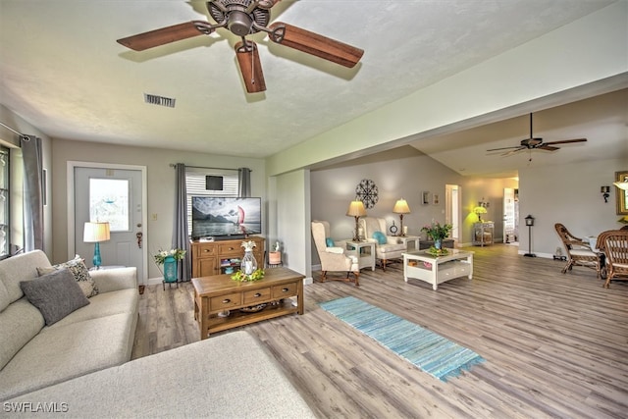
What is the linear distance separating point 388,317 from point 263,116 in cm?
294

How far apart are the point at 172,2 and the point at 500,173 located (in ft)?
31.4

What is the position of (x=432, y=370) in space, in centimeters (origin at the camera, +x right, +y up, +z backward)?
(100, -136, -218)

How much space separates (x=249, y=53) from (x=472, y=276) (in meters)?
5.44

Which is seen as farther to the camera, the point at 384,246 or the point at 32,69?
the point at 384,246

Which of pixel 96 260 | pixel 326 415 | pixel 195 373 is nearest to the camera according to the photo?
pixel 195 373

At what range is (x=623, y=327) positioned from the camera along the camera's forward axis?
2859 mm

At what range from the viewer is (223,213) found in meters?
4.95

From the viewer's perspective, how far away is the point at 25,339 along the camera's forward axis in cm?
178

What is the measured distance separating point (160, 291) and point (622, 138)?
9.10 meters

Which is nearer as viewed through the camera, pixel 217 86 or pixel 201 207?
pixel 217 86

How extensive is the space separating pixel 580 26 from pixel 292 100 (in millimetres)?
2194

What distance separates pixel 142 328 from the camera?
2.99 metres

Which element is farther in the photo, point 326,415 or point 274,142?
point 274,142

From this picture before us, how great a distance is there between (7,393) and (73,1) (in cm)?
211

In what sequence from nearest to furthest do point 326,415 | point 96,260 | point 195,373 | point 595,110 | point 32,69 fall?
point 195,373 < point 326,415 < point 32,69 < point 96,260 < point 595,110

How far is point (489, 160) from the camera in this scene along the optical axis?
7191 millimetres

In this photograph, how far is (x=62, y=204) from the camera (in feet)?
13.5

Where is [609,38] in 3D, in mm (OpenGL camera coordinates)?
(1736, 1002, -1520)

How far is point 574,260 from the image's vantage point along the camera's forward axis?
527 centimetres

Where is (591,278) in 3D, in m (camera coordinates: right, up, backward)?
(5.18, -1.28, -4.84)

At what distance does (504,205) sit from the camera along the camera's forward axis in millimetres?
10031

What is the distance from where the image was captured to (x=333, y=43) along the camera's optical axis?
1.40 m
